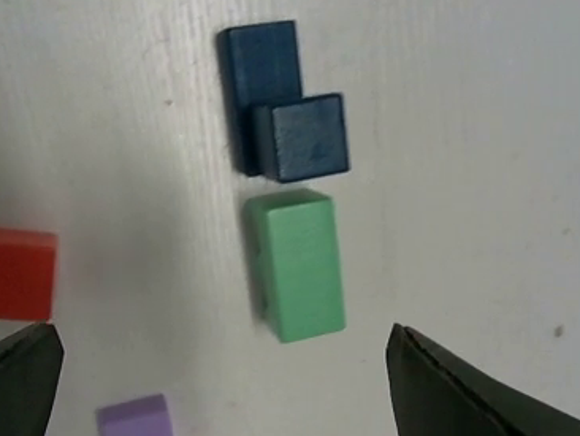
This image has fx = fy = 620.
[request] Compared to the green block near <292, 222>, does the red block near <11, 260> lie to the left or the right in this wrist-camera image?
[reply] Left
[request] The red block near <11, 260> is the target. Which way does the blue block near <300, 133> have to move in the image to reach it, right or left?
[reply] Left
[request] Looking from the red block near <11, 260> in the image, is the blue block near <300, 133> up or down?
[reply] Up
